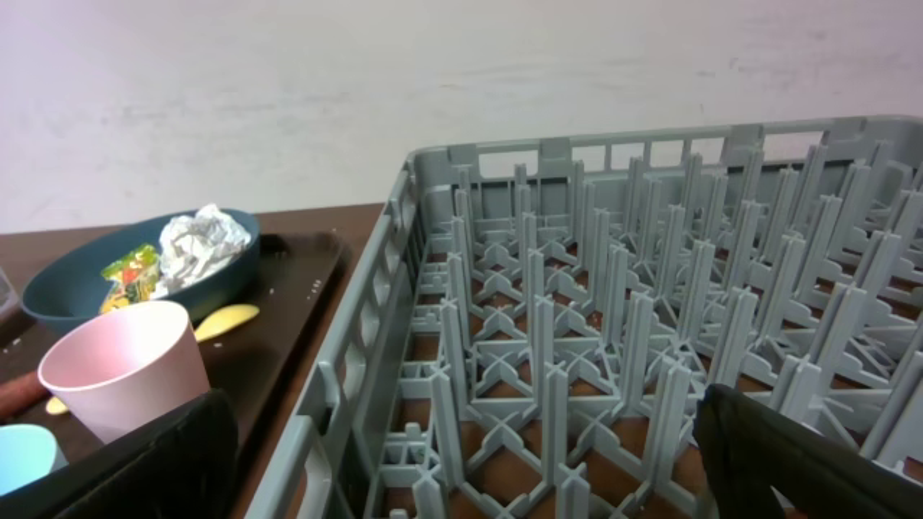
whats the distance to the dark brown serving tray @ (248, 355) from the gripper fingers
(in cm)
33.2 cm

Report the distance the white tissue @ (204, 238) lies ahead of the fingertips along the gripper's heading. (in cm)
35.5 cm

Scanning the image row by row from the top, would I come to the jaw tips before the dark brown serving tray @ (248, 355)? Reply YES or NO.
NO

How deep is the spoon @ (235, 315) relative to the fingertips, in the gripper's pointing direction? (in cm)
28.2 cm

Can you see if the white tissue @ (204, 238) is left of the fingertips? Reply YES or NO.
YES

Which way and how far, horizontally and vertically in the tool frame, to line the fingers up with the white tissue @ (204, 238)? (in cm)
25.4 cm left, then 10.4 cm down

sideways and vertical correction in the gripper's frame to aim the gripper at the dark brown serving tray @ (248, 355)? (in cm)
17.0 cm left, then 15.8 cm down

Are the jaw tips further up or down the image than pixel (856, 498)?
up

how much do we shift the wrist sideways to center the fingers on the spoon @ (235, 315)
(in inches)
7.8 in left

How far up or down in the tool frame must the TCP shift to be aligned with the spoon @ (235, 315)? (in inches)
5.8 in down

